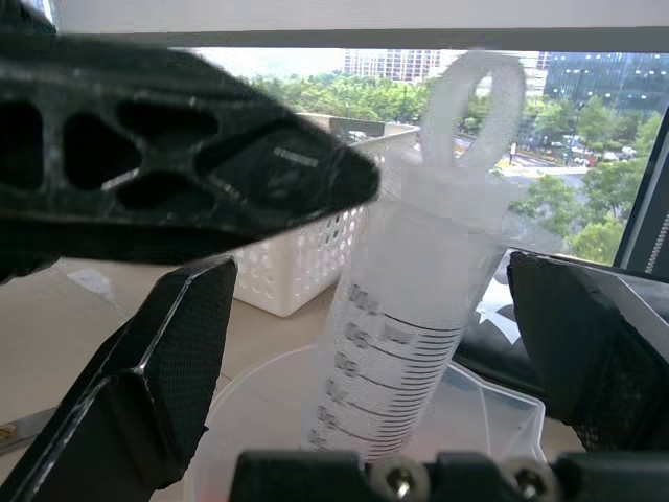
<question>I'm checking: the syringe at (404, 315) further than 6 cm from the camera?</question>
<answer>Yes.</answer>
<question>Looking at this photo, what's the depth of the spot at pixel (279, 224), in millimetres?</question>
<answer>~61 mm.</answer>
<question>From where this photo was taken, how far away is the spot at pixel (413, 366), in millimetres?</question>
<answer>~108 mm.</answer>
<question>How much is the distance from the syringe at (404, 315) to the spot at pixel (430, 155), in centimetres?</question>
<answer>~4.0 cm.</answer>
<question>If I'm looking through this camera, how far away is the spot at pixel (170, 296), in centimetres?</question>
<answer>~7.0 cm.</answer>
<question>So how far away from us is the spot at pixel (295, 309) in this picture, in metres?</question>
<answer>~0.325 m.</answer>
